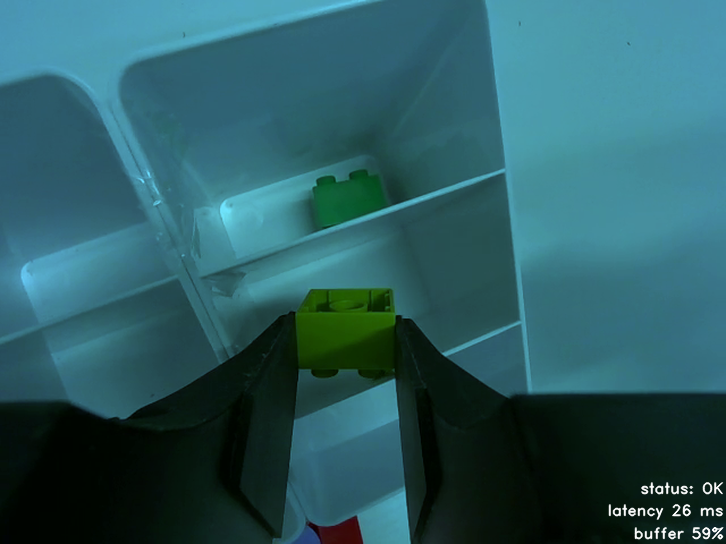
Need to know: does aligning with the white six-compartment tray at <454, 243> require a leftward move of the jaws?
no
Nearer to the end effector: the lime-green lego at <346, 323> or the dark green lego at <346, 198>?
lime-green lego
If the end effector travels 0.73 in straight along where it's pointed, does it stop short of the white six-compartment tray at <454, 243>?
yes
